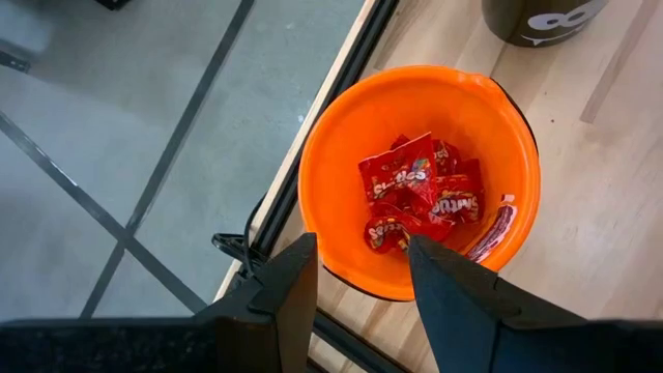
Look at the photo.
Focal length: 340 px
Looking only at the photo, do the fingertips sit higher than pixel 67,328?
yes
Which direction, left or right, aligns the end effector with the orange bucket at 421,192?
right
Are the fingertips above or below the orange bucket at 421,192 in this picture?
below
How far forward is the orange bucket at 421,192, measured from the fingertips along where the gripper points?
6.3 inches
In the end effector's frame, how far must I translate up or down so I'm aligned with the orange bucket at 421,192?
down: 1.5 inches
